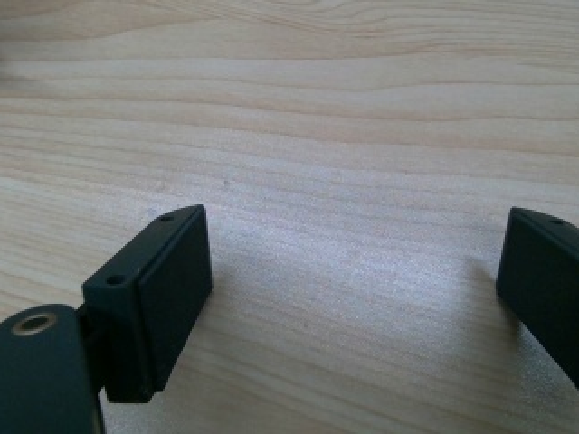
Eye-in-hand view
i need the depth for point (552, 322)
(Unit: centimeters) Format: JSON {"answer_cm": 6.9}
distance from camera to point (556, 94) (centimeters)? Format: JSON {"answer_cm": 12.5}
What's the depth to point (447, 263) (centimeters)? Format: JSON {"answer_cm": 10.0}
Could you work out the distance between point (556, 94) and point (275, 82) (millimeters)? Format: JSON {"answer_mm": 95}
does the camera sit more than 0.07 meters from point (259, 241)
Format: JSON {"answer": true}
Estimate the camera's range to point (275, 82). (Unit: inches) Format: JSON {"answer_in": 5.3}
